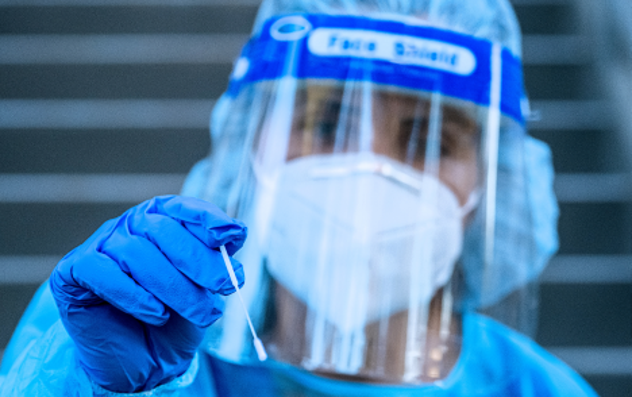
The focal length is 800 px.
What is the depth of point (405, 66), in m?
0.562
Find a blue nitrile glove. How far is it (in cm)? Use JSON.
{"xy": [146, 290], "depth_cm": 44.1}
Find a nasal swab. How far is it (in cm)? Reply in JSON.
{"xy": [243, 305], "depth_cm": 43.7}
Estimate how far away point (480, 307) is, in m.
0.612
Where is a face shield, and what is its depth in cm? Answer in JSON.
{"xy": [367, 191], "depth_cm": 56.2}
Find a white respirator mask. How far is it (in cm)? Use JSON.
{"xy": [362, 236], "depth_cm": 55.0}
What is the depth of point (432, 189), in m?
0.579
